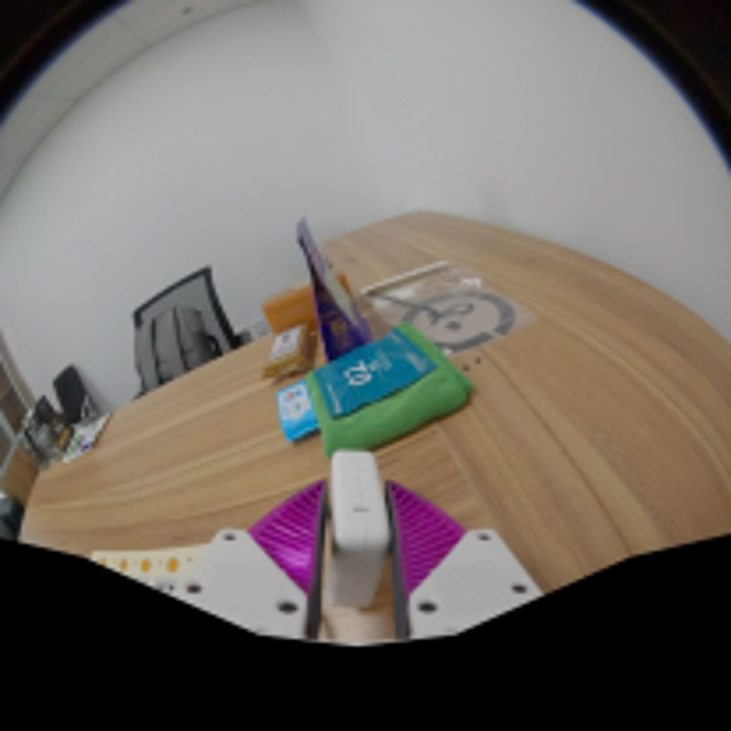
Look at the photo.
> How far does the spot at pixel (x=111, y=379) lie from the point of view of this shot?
60.0 inches
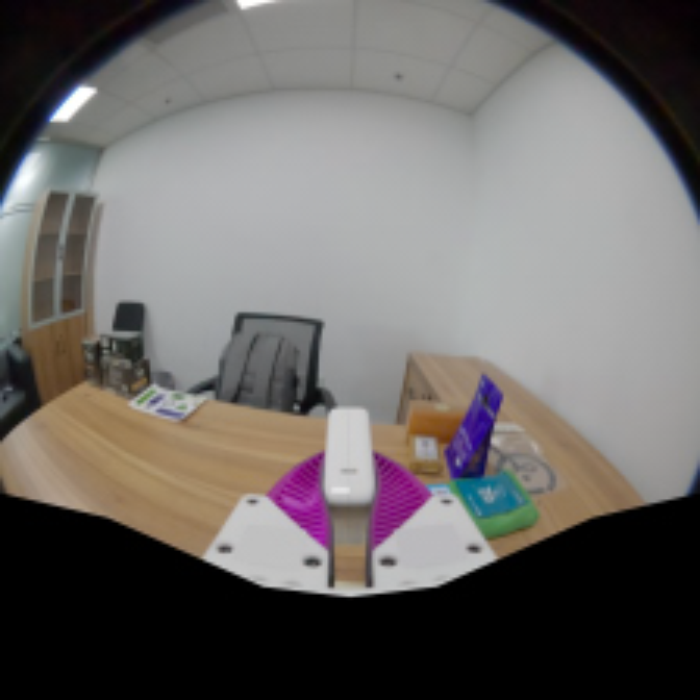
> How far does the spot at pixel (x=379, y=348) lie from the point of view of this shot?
67.9 inches
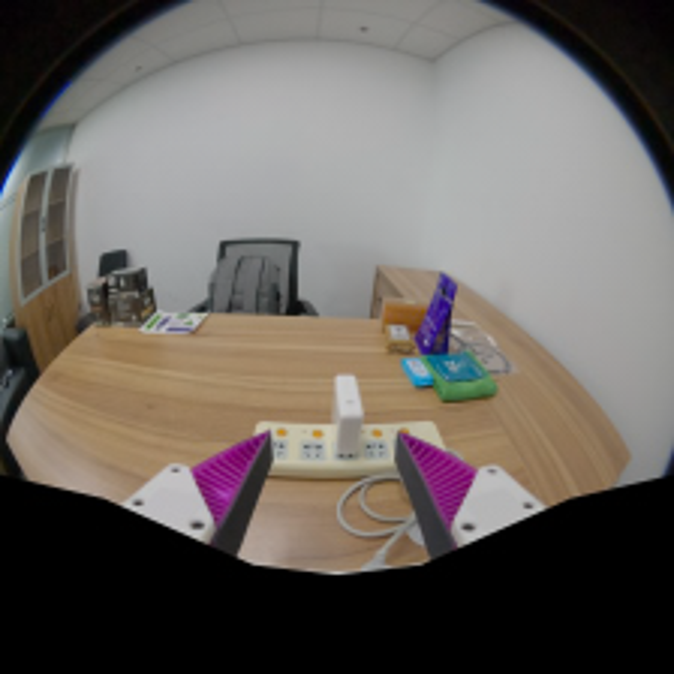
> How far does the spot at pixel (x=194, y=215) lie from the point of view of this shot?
58.1 inches
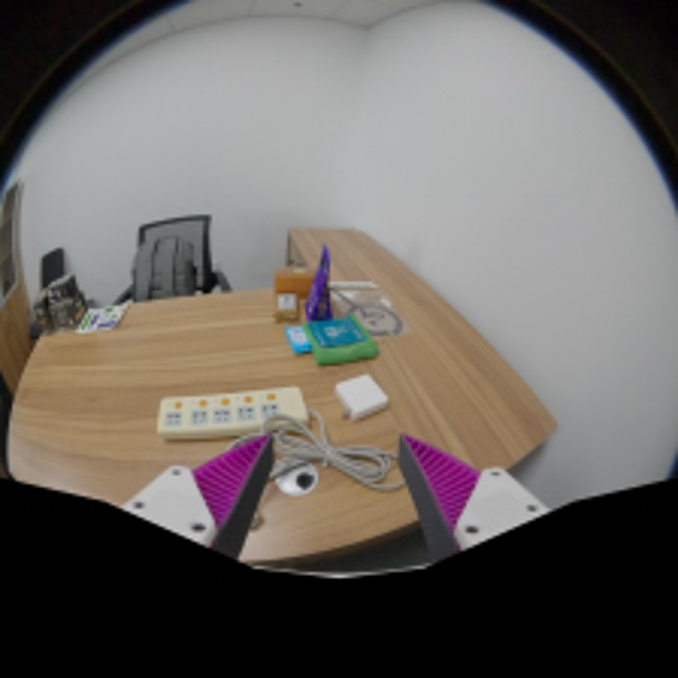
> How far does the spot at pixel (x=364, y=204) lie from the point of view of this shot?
57.0 inches
